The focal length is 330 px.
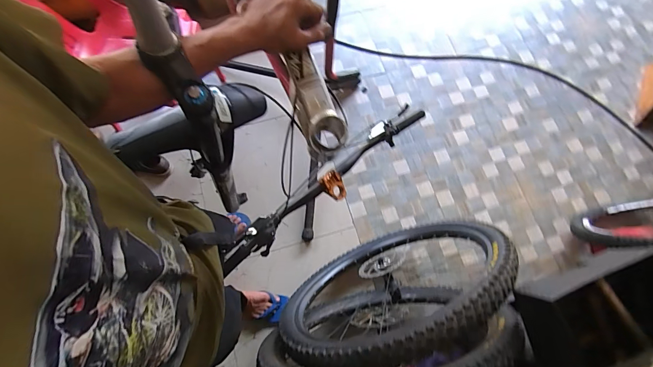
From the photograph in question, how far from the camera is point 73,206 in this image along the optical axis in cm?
23.1

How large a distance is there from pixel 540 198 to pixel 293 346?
4.258 ft

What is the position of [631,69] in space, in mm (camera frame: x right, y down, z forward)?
(1565, -584, 1718)

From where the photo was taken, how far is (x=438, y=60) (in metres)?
1.692

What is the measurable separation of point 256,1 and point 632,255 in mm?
922

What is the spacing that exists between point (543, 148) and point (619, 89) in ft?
1.807

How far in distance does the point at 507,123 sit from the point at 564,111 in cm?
29.6

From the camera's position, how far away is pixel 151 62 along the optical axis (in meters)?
0.424

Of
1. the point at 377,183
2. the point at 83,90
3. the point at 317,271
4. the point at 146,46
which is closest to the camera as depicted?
the point at 83,90

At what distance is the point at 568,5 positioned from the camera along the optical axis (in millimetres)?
1810

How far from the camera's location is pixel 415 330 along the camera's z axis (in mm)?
700

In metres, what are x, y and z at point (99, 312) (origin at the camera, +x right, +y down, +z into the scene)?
(-0.177, 0.101, 0.261)

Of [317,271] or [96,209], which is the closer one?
[96,209]

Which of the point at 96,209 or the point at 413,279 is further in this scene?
the point at 413,279

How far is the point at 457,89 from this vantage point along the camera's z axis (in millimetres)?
1647

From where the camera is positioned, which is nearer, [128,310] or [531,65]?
[128,310]

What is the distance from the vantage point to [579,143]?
5.276ft

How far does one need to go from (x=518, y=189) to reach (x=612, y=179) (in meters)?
0.452

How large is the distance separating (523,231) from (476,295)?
92.1 cm

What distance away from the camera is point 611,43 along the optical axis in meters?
1.763

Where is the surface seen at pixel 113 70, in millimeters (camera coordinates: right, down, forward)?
(-261, -139, 411)

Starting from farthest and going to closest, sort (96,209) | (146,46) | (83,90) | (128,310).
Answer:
(146,46)
(83,90)
(128,310)
(96,209)

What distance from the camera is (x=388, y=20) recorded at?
175.0 cm
